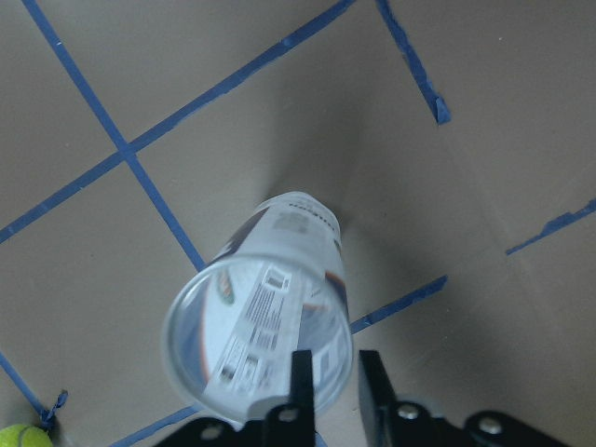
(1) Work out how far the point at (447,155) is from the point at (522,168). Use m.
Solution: 0.061
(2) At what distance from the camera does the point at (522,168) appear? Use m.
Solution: 0.348
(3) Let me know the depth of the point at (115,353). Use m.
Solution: 0.421
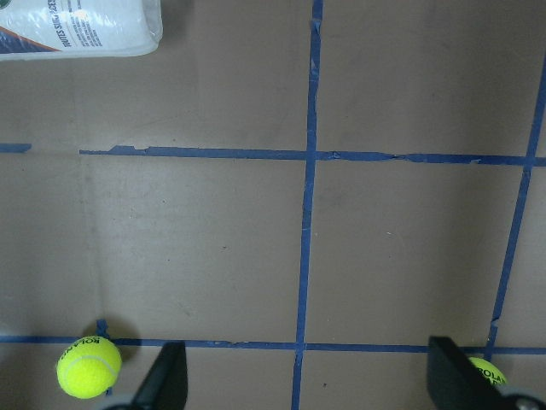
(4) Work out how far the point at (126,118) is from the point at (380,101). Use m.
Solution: 0.267
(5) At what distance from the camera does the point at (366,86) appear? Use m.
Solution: 0.406
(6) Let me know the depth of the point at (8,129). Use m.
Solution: 0.418
